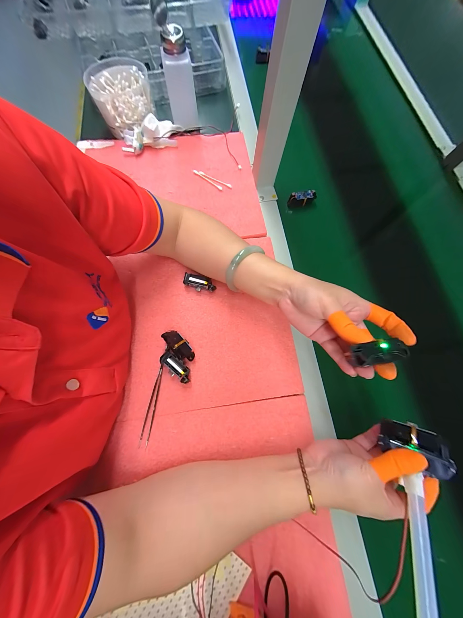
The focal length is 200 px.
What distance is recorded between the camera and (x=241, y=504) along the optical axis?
205mm

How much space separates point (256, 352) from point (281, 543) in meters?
0.228

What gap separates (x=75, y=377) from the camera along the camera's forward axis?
21.1 cm

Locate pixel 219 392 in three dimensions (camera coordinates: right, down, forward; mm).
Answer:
(-18, 121, 288)

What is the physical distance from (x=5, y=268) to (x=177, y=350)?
0.616 ft

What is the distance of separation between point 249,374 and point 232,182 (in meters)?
0.360

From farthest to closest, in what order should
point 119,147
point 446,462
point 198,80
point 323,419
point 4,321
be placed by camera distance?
1. point 198,80
2. point 119,147
3. point 323,419
4. point 446,462
5. point 4,321

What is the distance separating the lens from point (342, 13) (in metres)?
0.602

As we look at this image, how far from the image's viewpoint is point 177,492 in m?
0.214

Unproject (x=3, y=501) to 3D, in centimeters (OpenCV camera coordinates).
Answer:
(-15.6, 13.2, 13.5)

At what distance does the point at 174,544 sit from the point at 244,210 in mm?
457

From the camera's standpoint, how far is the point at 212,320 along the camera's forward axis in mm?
318

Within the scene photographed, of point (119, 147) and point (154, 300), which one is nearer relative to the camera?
point (154, 300)

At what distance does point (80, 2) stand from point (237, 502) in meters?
0.989

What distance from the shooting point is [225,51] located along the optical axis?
0.518 meters

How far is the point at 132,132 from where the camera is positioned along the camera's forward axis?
1.314ft

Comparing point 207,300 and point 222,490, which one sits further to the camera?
point 207,300

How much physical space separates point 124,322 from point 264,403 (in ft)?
0.758

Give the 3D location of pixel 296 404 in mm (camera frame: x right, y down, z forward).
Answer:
(93, 138, 284)

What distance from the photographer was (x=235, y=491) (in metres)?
0.213

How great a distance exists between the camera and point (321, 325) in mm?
234

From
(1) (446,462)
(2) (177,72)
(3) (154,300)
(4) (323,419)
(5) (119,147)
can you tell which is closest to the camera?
(1) (446,462)

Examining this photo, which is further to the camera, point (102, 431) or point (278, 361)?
point (278, 361)
